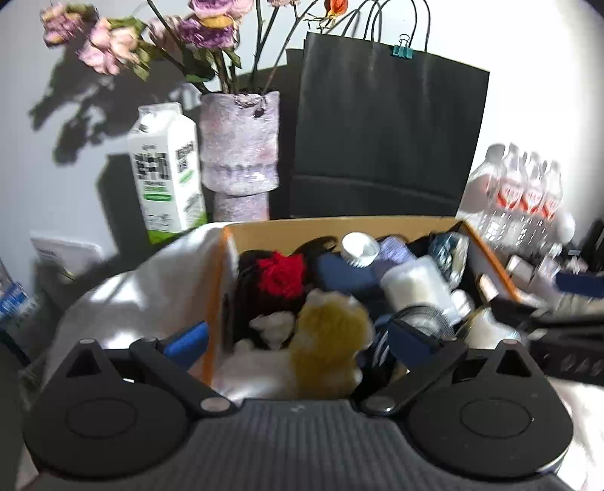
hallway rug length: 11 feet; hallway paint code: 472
Estimate the distance between the camera and the open cardboard box at (339, 223).
33.2 cm.
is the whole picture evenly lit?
no, some areas are bright while others fall into dark shadow.
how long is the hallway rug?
the hallway rug is 11 feet long.
What's the distance to the red fluffy ball at (281, 277) from the camera position?
29.9 cm.
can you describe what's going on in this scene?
a black two-fingered gripper is reaching toward an open box crammed with mixed items, including something fluffy and yellow. behind the box are a carton, a vase of flowers, a black bag and some clear bottles, all against a pale wall.
Tell me if the black paper bag at (385, 125) is farther away than the yellow plush at (329, 332). Reply YES or NO.
YES.
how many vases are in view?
there's one vase.
Tell me the distance from the viewpoint to the spot at pixel (264, 147).
36.0 cm.
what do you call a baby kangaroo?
a joey
